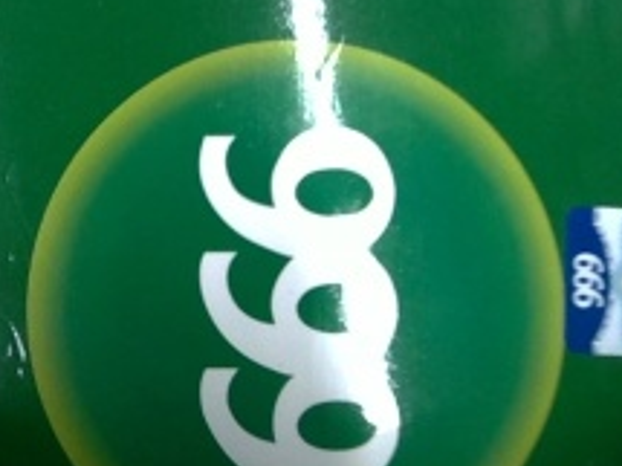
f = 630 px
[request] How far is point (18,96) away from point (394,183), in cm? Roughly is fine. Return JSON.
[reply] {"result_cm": 4}
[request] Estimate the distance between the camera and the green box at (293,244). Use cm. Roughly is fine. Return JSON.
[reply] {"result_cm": 6}
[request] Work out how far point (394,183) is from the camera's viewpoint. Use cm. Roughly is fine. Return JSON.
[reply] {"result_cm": 7}
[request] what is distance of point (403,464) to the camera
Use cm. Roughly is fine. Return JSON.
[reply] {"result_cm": 6}
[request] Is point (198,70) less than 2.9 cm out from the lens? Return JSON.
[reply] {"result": false}
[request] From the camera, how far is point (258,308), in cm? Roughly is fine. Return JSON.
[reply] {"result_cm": 6}
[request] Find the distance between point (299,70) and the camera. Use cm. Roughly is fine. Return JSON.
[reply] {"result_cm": 6}
